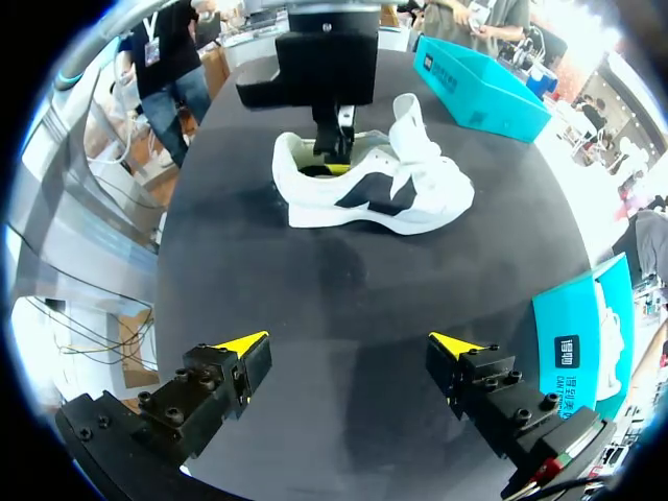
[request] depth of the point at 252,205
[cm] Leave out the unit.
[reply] 31.9
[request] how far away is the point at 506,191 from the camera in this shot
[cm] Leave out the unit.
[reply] 35.4
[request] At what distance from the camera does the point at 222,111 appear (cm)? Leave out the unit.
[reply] 41.5
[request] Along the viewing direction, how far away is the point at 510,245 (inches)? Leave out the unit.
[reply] 12.4
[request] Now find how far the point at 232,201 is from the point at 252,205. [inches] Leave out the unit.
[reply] 1.6
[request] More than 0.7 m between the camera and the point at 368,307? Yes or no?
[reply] No
